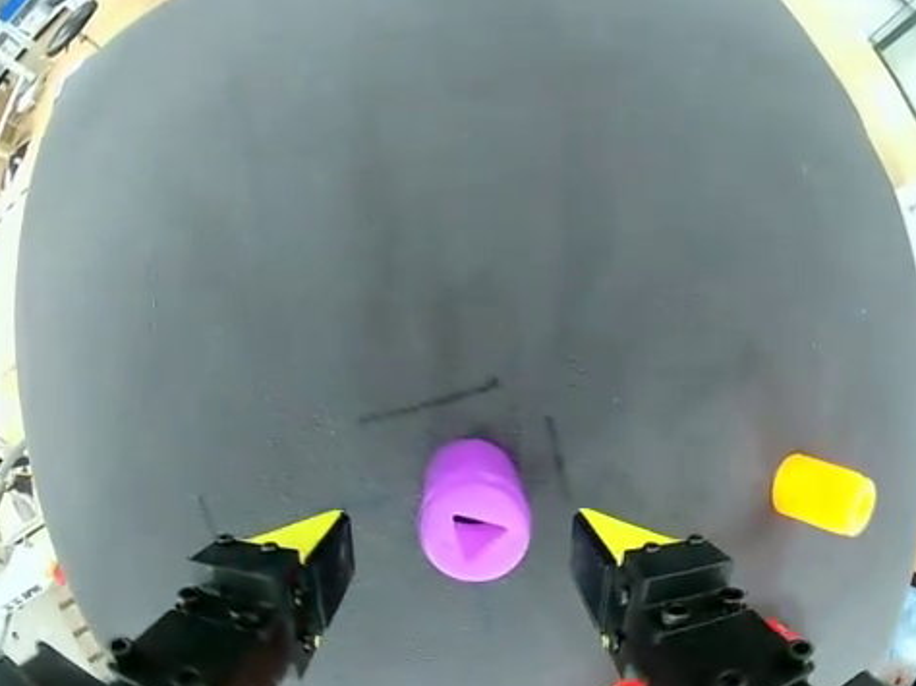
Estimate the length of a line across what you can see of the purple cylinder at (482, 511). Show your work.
Physical size ≈ 2.9 cm
Edge pixels: (418, 511), (530, 511)
Size in the image = 530 − 418 = 112 px
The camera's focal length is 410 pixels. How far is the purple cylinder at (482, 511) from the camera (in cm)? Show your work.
Distance = focal length × physical size / size in the image = 410 × 2.9 / 112 = 10.6 cm
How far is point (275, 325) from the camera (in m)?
0.15
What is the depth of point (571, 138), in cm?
15.2
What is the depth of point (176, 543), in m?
0.15
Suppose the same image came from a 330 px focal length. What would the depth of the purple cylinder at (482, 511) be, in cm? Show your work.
Distance = focal length × physical size / size in the image = 330 × 2.9 / 112 = 8.5 cm
